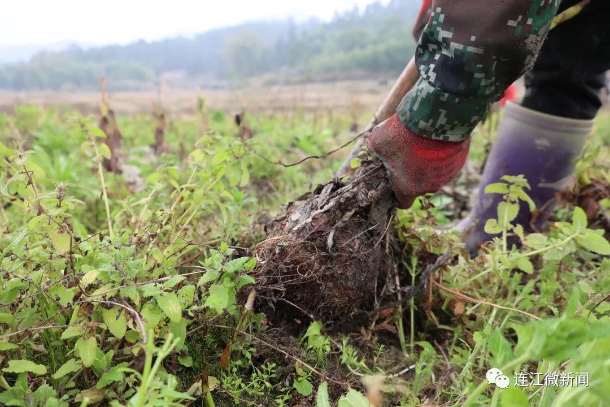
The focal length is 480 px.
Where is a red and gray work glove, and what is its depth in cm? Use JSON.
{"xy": [415, 159], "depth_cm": 55.3}
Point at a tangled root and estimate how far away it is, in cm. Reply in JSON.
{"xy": [328, 247], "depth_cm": 53.5}
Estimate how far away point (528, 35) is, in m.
0.478
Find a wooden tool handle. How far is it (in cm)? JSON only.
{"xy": [384, 109], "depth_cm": 65.0}
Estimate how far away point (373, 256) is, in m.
0.563
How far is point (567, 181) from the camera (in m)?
0.812
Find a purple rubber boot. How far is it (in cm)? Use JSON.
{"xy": [528, 159], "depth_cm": 80.0}
